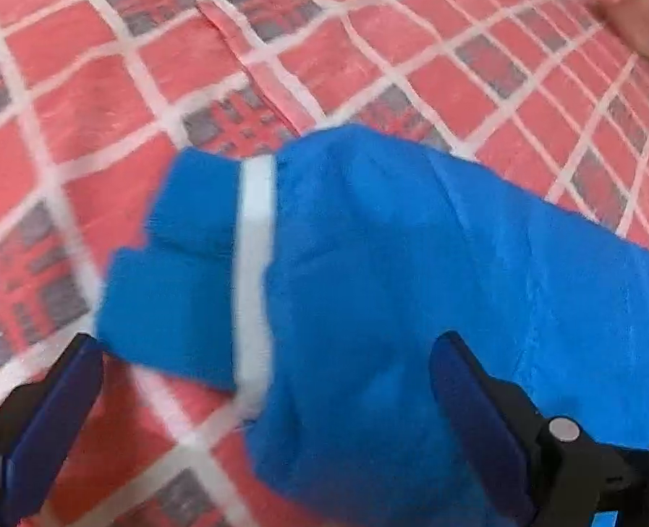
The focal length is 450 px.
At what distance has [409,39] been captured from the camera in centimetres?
22.0

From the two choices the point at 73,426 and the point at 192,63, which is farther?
the point at 192,63

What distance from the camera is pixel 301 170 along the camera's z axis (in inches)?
5.78

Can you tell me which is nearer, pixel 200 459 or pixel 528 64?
pixel 200 459

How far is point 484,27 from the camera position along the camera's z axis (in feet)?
0.832

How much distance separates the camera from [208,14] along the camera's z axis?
18.7 centimetres

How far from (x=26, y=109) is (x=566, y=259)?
0.760ft

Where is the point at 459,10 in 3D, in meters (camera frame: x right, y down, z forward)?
(0.096, -0.165, 0.254)

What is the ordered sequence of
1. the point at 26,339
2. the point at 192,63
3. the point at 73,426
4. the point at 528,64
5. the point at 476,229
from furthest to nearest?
the point at 528,64, the point at 192,63, the point at 476,229, the point at 26,339, the point at 73,426

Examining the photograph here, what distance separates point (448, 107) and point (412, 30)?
5.9 centimetres

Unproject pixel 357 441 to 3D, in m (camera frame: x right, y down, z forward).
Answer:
(0.011, 0.052, 0.124)

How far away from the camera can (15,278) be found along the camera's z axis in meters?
0.121

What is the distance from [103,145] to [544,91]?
0.254 metres

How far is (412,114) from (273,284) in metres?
0.114

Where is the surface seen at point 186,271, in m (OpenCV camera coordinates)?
(-0.043, 0.003, 0.134)

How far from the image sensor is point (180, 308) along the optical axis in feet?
0.424

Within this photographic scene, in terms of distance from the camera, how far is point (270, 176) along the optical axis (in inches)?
5.83

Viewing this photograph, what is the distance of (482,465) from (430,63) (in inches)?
7.88

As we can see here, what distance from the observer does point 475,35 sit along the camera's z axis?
245 millimetres

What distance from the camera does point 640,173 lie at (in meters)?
0.252

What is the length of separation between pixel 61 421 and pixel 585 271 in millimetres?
196

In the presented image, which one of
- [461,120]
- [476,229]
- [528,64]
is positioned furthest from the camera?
[528,64]

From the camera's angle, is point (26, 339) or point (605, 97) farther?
point (605, 97)
